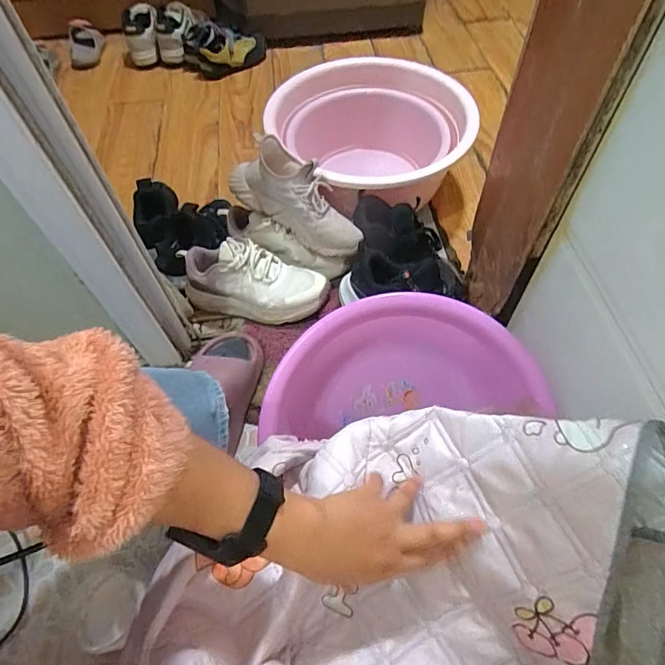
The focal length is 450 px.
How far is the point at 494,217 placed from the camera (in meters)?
0.606

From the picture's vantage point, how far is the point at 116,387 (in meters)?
0.266

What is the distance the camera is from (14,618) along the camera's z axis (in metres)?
0.579

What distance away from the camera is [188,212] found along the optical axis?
2.689 feet

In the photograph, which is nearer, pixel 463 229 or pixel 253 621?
pixel 253 621

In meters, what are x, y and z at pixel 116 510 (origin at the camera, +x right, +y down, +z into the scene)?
(-0.124, 0.102, 0.260)

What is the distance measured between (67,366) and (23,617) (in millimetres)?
526

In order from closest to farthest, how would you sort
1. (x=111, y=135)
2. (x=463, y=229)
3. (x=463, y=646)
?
1. (x=463, y=646)
2. (x=463, y=229)
3. (x=111, y=135)

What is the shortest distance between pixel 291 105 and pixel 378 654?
912mm

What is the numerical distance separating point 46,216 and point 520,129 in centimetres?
52.7

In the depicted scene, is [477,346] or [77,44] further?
[77,44]

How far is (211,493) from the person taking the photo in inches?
12.50

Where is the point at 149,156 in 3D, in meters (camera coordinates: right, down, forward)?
(-0.425, -0.411, 1.055)

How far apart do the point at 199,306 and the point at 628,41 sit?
2.163ft

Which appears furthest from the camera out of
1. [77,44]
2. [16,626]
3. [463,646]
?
[77,44]

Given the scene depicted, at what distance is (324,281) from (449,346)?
247mm

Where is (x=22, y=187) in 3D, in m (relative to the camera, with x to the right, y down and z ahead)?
(-0.301, -0.140, 0.440)

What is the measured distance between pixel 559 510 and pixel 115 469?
34.5 centimetres

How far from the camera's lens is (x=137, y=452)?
26.8 cm

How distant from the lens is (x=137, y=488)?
0.264m

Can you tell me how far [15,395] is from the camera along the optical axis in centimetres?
23.0

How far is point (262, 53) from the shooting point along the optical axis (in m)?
1.251

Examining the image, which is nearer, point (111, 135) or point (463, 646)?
point (463, 646)
